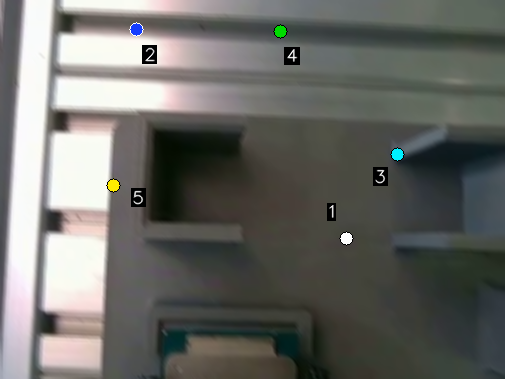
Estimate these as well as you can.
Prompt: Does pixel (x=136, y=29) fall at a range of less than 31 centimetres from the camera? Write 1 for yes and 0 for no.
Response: 1

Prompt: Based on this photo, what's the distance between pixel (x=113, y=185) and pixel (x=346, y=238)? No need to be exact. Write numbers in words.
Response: Nine centimetres

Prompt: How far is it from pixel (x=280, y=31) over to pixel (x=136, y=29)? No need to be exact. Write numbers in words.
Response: Six centimetres

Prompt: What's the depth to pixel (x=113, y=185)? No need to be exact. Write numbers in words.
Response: Eighteen centimetres

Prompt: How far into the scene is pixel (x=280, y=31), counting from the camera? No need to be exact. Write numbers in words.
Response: Twenty centimetres

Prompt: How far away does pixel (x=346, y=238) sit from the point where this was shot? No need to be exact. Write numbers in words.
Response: Nineteen centimetres

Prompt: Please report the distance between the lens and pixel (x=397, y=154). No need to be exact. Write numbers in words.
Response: Nineteen centimetres

